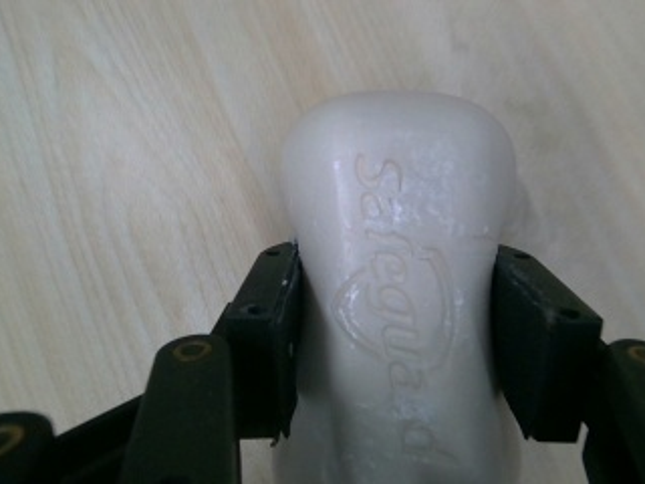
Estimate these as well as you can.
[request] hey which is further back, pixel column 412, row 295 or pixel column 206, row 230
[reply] Pixel column 206, row 230 is further away.
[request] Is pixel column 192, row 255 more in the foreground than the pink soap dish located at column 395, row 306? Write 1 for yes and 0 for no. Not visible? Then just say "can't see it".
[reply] can't see it
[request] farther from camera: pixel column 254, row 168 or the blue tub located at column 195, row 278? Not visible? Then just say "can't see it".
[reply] can't see it
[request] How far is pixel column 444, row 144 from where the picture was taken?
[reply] Depth: 0.074 metres.
